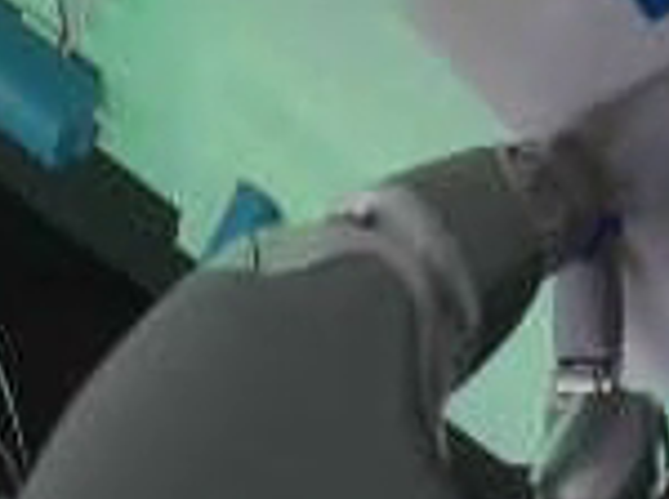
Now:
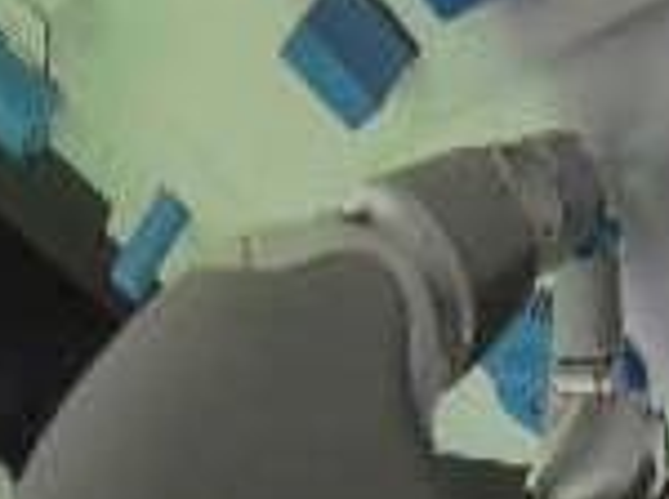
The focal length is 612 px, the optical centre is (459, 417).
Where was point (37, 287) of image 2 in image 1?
[115, 312]
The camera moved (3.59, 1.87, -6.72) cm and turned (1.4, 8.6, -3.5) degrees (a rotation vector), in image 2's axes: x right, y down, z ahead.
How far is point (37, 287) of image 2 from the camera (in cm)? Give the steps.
Match in image 1: (115, 312)
Lens distortion: too large to triangulate
Depth ≈ 62.2 cm
